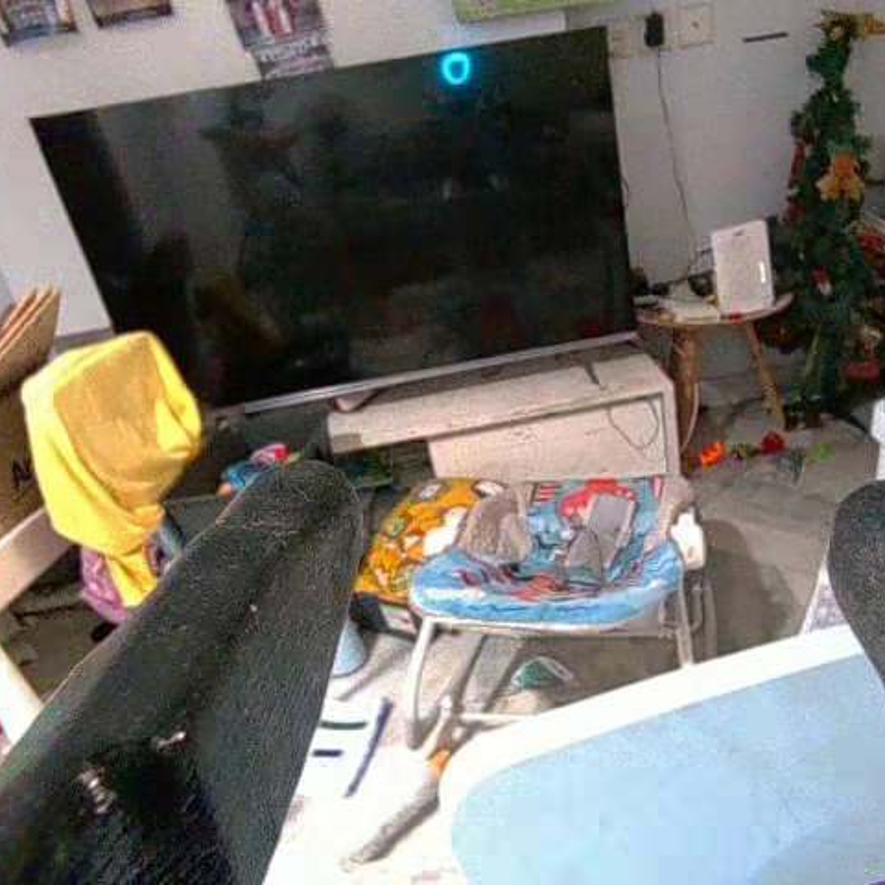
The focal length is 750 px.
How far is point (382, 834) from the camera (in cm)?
101.5
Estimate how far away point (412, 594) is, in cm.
94.9
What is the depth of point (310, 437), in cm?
140.8
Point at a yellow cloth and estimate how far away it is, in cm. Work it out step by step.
Position in the image: (111, 410)
Edge pixels: (42, 495), (198, 449)
Apparent size = √((198 − 42)² + (495 − 449)²) = 163 px
Physical size ≈ 26.3 cm
Depth = focal length × physical size / apparent size = 750 × 26.3 / 163 = 121.0 cm
